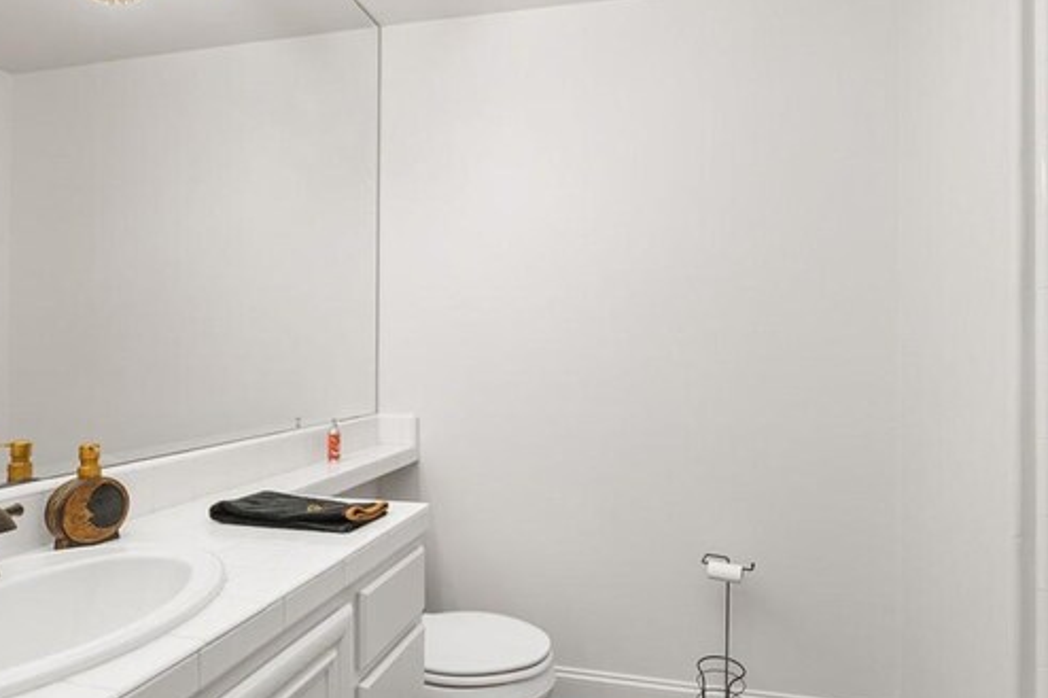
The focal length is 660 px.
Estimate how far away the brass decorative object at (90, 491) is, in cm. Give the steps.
Edge pixels: (86, 442), (86, 546)
Real span ≈ 19.0 cm
Span in the image = 546 − 442 = 104 px
Depth = focal length × real span ÷ span in the image = 660 × 19.0 ÷ 104 = 120.6 cm
